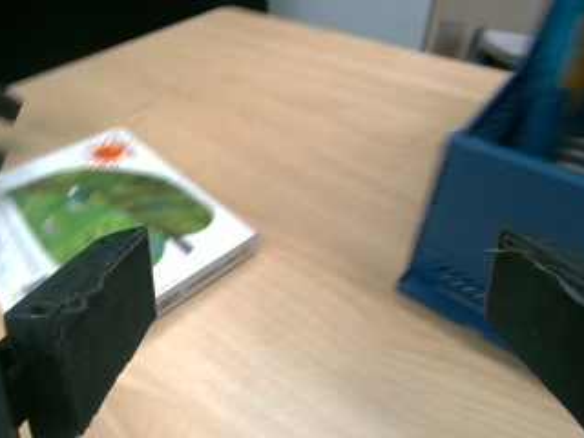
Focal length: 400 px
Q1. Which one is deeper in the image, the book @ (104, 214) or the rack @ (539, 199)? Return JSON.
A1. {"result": "book"}

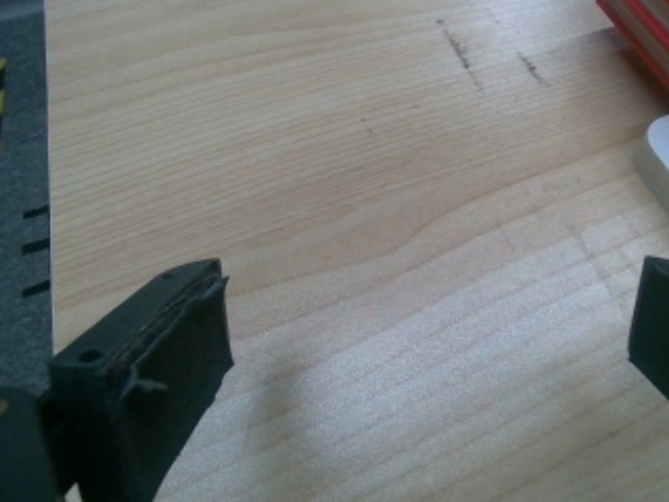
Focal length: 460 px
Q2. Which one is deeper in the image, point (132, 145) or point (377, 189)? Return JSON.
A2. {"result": "point (132, 145)"}

